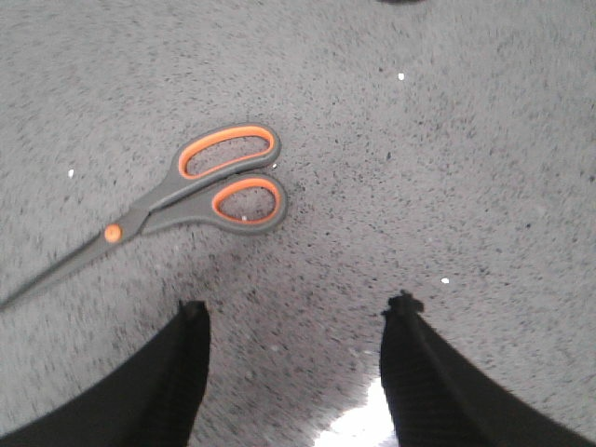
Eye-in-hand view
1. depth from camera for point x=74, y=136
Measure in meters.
Close to 0.312 meters.
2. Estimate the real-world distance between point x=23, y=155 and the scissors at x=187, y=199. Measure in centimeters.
roughly 11.5 centimeters
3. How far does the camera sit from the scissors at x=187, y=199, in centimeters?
Roughly 29.7 centimeters.
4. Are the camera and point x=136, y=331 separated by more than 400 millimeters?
No
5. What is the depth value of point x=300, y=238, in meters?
It's about 0.295 meters away.
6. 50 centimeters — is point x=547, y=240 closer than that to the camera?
Yes
